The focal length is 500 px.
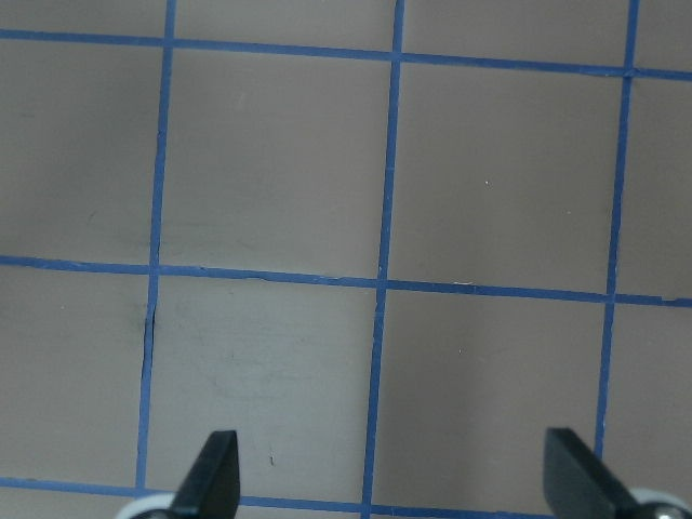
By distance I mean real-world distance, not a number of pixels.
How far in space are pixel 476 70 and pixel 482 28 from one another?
45 millimetres

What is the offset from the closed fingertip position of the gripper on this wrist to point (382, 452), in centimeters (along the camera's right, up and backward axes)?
(2.1, -14.6, -36.6)

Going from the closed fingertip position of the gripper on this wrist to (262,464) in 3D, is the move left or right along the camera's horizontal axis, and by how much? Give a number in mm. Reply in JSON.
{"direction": "left", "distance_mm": 105}

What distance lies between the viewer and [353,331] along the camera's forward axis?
1.728 ft

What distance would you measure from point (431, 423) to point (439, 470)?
0.051 metres

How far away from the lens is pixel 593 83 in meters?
0.524

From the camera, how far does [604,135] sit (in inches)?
20.63

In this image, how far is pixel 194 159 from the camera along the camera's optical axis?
52.6cm

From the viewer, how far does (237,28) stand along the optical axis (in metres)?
0.525

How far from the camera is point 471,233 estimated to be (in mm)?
526

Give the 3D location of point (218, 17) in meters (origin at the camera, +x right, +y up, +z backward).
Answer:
(-0.139, 0.253, -0.525)

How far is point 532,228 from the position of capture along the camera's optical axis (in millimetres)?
525

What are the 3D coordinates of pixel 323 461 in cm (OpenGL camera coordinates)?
(-2.8, -21.4, -52.7)

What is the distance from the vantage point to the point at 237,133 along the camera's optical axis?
526 mm

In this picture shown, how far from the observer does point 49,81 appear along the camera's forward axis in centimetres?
52.6

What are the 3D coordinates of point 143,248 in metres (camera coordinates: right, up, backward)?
(-0.219, 0.011, -0.527)

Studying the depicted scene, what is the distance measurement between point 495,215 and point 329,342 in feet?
0.721

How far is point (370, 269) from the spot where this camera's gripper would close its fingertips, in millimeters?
369

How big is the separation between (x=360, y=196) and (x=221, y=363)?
0.230 meters

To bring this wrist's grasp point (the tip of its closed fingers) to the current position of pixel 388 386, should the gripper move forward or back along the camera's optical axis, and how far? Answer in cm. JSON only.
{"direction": "forward", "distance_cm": 36.6}

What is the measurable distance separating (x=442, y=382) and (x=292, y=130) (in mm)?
309

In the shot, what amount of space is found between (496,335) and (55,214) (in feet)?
1.582
